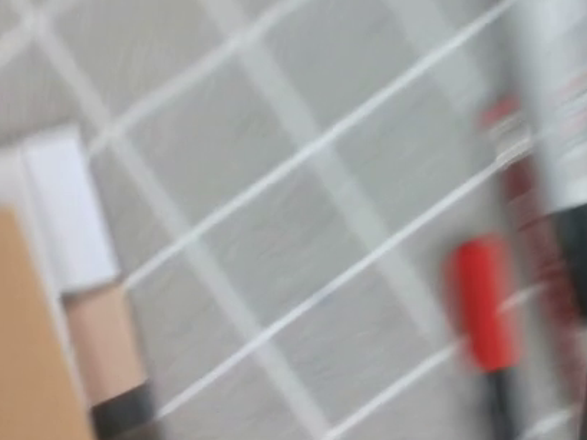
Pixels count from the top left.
distance camera to the surface at <145, 178>: 283 millimetres.
distance camera to the surface at <198, 58>: 281 millimetres.
distance camera to the surface at <236, 189>: 283 millimetres.
